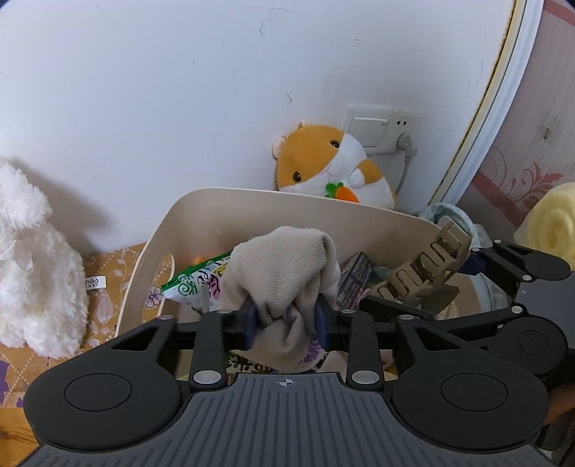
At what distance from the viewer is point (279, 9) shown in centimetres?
19.5

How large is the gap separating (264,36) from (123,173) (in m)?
0.217

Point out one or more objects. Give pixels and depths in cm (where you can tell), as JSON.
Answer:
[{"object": "yellow roll", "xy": [553, 223]}, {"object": "beige storage bin", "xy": [288, 198], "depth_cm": 26.7}, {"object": "bunched beige sock", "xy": [280, 266], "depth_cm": 12.6}, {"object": "yellow patterned cloth", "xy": [108, 273], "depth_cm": 30.2}, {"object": "white plush rabbit", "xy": [32, 280]}, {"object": "orange hamster plush", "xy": [331, 165], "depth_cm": 29.0}]

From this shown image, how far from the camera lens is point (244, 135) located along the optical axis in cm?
30.4

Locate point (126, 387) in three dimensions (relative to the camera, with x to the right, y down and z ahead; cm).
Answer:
(-4.0, 3.8, 5.0)

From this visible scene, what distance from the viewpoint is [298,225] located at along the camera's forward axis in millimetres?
289

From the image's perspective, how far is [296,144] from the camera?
301 mm

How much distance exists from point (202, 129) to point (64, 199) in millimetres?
194

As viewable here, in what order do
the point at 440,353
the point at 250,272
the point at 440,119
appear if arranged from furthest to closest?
the point at 440,119 > the point at 250,272 > the point at 440,353

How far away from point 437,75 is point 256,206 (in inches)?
15.22

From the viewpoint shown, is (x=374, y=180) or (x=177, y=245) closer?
(x=177, y=245)

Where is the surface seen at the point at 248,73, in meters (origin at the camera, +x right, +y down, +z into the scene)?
(-0.042, -0.175, 0.245)

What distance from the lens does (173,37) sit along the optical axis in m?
0.181

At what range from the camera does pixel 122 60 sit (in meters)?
0.173

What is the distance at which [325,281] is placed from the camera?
5.27 inches

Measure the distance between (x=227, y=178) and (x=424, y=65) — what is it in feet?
1.166

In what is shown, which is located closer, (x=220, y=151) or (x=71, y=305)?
(x=71, y=305)

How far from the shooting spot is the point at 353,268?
0.961ft
